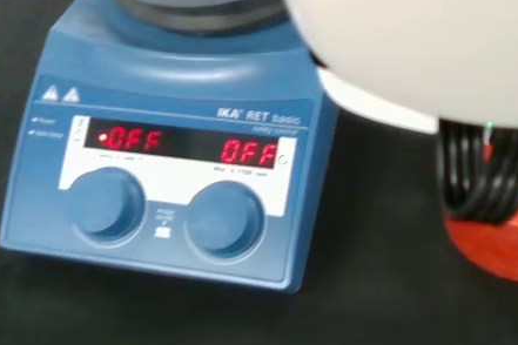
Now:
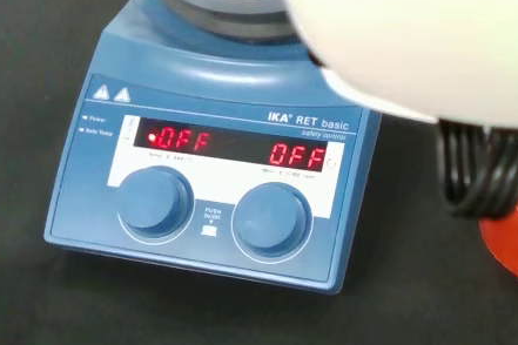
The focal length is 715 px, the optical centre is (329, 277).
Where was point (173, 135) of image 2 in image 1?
[123, 135]
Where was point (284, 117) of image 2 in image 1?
[235, 113]
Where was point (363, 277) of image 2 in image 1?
[324, 274]
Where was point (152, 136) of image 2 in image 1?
[102, 137]
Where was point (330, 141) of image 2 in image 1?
[282, 136]
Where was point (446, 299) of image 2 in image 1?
[409, 295]
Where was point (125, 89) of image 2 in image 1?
[74, 89]
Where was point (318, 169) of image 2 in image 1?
[271, 166]
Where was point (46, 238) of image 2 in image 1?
[0, 244]
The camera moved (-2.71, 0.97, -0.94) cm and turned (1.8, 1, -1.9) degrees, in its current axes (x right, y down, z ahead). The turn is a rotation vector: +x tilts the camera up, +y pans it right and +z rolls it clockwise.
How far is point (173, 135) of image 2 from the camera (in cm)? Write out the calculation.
Same point in image 1: (123, 135)
Lens distortion: small
Corrected for the turn = (123, 135) rotated by (-1.8, -1, 1.9) degrees = (115, 151)
Shift in x = 115 - 173 = -58 px
Pixels from centre = 115 - 329 = -214 px
Depth = (focal length * move right - pixels from centre * move ahead) / shift = (715 * (-2.71) - (-214) * (-0.94)) / (-58) = (-1937.65 - 201.16) / (-58) = -2138.81 / (-58) = 36.9 cm
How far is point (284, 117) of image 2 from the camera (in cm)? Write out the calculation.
Same point in image 1: (235, 113)
Lens distortion: small
Corrected for the turn = (235, 113) rotated by (-1.8, -1, 1.9) degrees = (228, 133)
Shift in x = 228 - 284 = -56 px
Pixels from centre = 228 - 329 = -101 px
Depth = (focal length * move right - pixels from centre * move ahead) / shift = (715 * (-2.71) - (-101) * (-0.94)) / (-56) = (-1937.65 - 94.94) / (-56) = -2032.59 / (-56) = 36.3 cm
